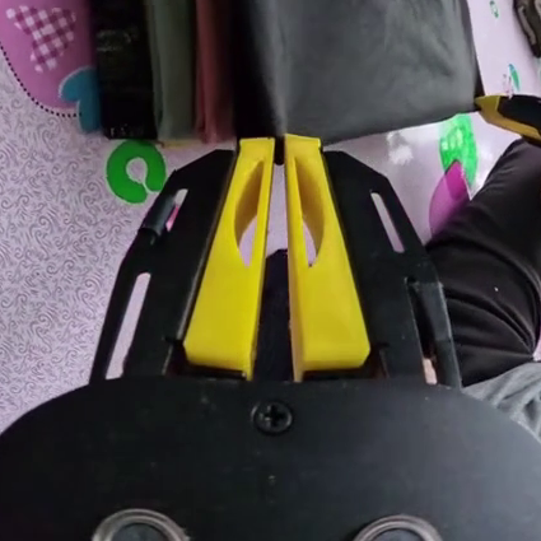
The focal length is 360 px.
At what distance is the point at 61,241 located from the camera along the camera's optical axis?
22.2cm

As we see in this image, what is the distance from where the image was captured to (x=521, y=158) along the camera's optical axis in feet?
1.49

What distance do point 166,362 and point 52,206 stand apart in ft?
0.65

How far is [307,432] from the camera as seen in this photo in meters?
0.06

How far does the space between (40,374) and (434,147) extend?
53.5 cm

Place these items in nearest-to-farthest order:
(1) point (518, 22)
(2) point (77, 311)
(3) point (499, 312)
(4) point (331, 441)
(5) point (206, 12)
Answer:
(4) point (331, 441) < (5) point (206, 12) < (2) point (77, 311) < (3) point (499, 312) < (1) point (518, 22)

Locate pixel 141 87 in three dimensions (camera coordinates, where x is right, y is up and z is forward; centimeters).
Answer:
(-9.0, 12.0, 21.1)

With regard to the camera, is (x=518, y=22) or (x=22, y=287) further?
(x=518, y=22)

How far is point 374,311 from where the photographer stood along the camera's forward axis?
0.08 m

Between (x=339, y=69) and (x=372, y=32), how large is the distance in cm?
4.6

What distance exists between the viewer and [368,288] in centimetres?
7.9

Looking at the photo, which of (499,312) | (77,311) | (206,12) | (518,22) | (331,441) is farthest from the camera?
(518,22)

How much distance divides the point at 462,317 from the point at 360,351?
333 millimetres

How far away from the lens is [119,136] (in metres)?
0.21

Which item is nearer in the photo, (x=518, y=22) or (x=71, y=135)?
(x=71, y=135)

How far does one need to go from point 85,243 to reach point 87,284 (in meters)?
0.03

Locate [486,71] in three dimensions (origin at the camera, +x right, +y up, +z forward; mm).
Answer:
(461, 373, 578)

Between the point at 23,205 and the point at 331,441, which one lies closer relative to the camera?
the point at 331,441

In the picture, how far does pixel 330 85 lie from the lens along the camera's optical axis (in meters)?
0.21

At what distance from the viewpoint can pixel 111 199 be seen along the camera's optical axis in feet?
0.77

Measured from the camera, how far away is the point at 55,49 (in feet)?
0.59

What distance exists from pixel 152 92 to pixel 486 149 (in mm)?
650

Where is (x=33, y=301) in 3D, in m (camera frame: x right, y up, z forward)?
(-0.159, -0.032, 0.219)
